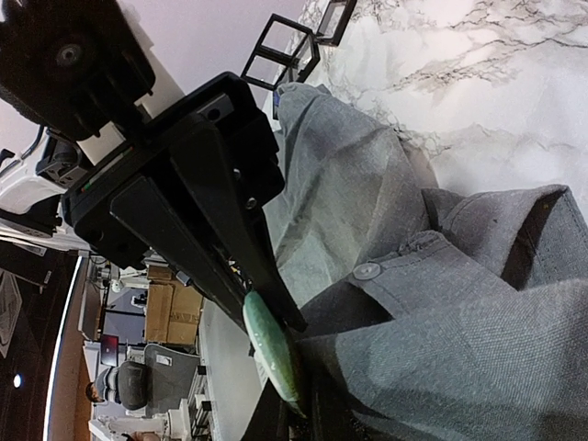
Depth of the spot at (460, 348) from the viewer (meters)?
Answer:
0.068 m.
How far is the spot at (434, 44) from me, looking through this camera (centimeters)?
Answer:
20.9 cm.
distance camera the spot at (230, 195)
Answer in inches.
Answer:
4.1 in.
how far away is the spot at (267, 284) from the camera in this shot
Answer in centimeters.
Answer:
9.9 cm.
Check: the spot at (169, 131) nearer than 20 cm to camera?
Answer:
Yes.
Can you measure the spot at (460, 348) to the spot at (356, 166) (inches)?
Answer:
6.1 in.
